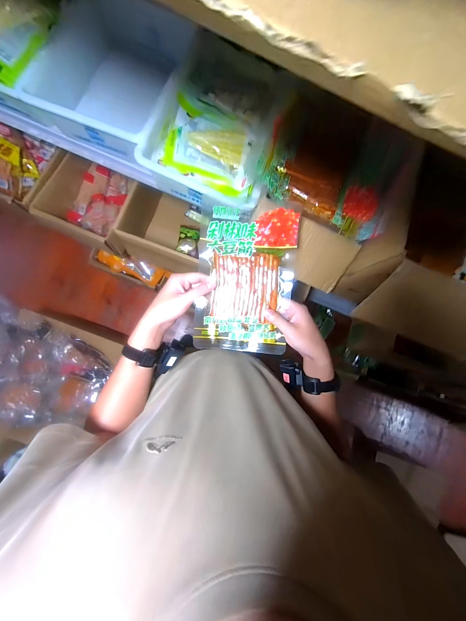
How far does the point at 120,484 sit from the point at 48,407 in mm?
1160

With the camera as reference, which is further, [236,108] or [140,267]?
[140,267]

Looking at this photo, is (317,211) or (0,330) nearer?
(317,211)

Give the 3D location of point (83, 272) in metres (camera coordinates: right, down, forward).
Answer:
(-1.019, -0.257, 1.574)

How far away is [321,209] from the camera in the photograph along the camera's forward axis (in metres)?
0.481

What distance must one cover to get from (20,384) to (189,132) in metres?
1.148

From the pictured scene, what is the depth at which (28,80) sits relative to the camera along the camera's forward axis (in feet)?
1.612

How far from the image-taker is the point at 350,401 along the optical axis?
5.283ft

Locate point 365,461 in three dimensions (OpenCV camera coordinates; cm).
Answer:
(75.7, 86.3, 132.0)

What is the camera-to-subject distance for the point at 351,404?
1.630 meters

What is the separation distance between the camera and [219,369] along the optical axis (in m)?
0.414

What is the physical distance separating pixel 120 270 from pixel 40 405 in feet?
2.282

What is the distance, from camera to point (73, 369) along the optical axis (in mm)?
1087

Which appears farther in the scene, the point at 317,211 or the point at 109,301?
the point at 109,301

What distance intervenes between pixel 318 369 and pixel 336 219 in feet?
1.016

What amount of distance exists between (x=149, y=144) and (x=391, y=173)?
0.506m

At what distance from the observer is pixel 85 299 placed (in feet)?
4.795

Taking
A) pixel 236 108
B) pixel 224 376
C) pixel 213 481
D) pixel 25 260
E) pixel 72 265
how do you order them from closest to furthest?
1. pixel 213 481
2. pixel 224 376
3. pixel 236 108
4. pixel 25 260
5. pixel 72 265

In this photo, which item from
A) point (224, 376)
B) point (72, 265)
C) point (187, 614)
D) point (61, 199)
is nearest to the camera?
point (187, 614)

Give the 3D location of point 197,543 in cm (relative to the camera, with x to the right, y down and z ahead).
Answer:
(-2.5, 16.7, 16.6)

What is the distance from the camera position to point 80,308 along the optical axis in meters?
1.445

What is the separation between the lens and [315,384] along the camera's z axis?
1.419 ft

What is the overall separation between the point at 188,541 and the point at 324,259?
0.491 metres
